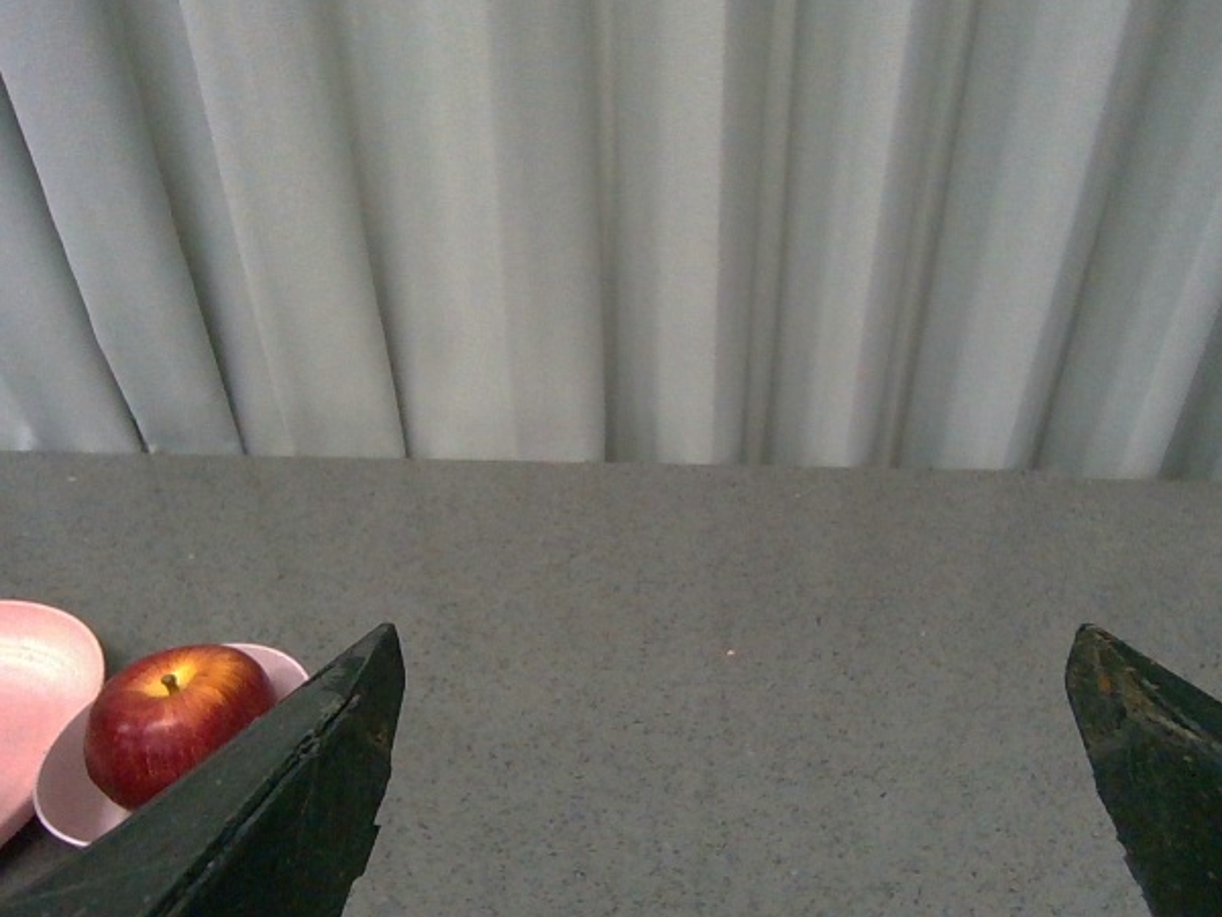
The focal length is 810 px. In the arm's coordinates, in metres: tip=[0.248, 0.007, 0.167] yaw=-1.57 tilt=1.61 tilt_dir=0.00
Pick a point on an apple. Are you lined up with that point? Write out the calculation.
Apple: at (174, 716)
Where the gripper would land if it went straight down: below the image
Gap right in the image ~ -0.222 m
Gap up in the image ~ 0.182 m
Image right, in the arm's axes = (cos(yaw), sin(yaw)) = (cos(-1.57), sin(-1.57)) = (0.001, -1.000)
Image up, in the arm's axes = (-sin(yaw), cos(yaw)) = (1.000, 0.001)
Move = gap right * image right + gap up * image up = -0.222 * (0.001, -1.000) + 0.182 * (1.000, 0.001) = (0.182, 0.222) m
Target = tip + move = (0.248, 0.007) + (0.182, 0.222) = (0.430, 0.229) m
Distance to move = sqrt(0.182**2 + 0.222**2) = 0.287 m
Lined up (within 0.02 m)? 0.287 >= 0.02, so no
